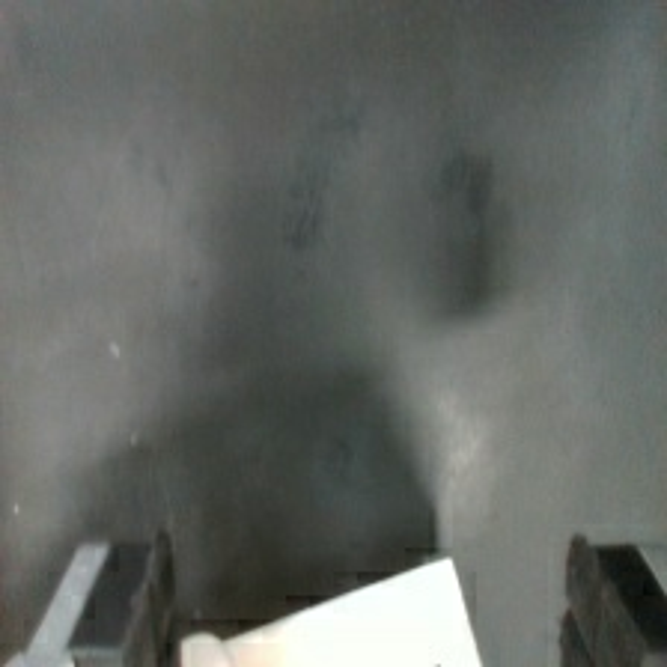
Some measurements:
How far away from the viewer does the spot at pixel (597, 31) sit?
Depth: 8.7cm.

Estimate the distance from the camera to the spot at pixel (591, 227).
The spot at pixel (591, 227) sits about 9.7cm away.

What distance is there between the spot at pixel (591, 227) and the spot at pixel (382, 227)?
Straight line: 4.5cm.

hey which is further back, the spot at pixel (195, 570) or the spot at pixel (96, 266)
Farther: the spot at pixel (195, 570)

